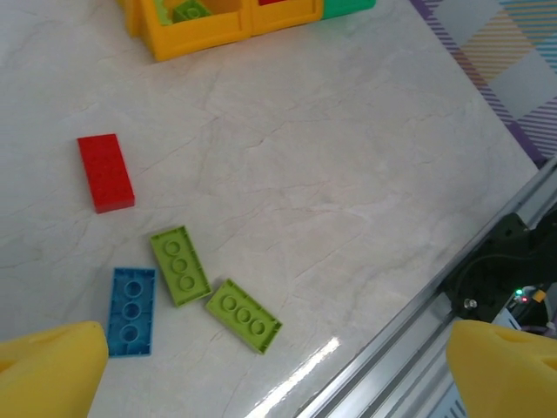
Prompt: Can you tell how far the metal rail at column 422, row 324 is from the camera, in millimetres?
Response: 370 millimetres.

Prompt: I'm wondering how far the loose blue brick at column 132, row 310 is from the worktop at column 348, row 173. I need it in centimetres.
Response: 27.5 centimetres.

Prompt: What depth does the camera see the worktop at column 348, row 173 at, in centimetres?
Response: 40.8 centimetres.

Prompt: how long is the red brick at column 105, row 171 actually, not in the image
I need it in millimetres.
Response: 67 millimetres.

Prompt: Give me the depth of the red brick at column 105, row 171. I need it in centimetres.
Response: 28.2 centimetres.

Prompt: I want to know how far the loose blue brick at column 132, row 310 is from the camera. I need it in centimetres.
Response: 25.1 centimetres.

